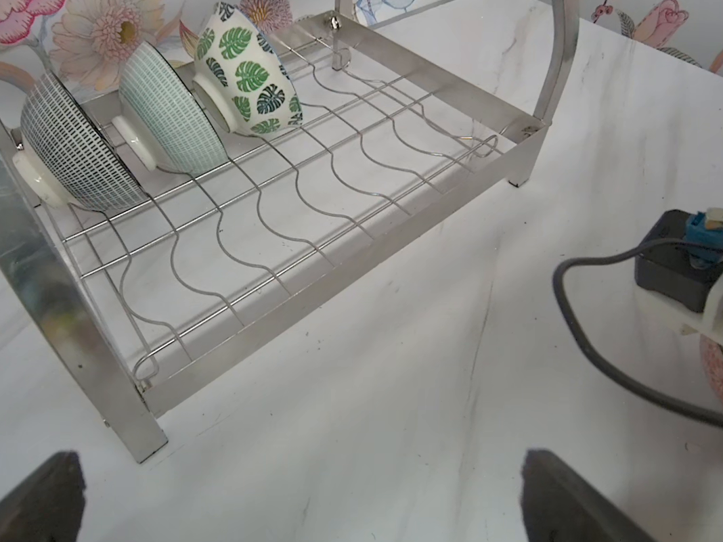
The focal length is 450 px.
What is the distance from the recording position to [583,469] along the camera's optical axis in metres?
0.308

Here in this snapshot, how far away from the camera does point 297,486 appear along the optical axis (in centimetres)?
28.4

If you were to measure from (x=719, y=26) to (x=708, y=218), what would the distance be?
0.558 m

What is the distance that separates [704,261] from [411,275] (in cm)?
19.0

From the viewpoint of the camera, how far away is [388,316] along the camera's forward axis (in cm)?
35.8

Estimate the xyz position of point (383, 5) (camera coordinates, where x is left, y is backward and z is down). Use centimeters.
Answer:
(-3.2, -68.8, -39.1)

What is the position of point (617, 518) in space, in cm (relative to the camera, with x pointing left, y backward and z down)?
(-4.0, -8.3, 3.6)

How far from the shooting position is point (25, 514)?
2.93 inches

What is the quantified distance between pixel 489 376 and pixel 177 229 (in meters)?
0.272

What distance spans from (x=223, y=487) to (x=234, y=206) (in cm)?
22.3

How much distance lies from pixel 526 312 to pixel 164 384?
26.4cm

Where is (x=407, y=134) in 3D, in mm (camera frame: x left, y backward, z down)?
(-47, -489, -138)

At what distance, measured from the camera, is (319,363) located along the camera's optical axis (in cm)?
33.1

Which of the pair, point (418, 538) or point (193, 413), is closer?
point (418, 538)

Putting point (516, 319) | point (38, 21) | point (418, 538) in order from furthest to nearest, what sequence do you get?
1. point (38, 21)
2. point (516, 319)
3. point (418, 538)

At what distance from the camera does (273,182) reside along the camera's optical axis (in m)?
0.430

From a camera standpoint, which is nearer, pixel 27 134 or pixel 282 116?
pixel 27 134

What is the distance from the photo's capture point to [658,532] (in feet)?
0.963

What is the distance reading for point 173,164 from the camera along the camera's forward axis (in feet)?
1.141

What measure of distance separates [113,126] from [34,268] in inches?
8.30

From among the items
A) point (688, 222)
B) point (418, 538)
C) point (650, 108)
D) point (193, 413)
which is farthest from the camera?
point (650, 108)

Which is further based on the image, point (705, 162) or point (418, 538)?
point (705, 162)

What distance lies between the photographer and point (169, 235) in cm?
37.9
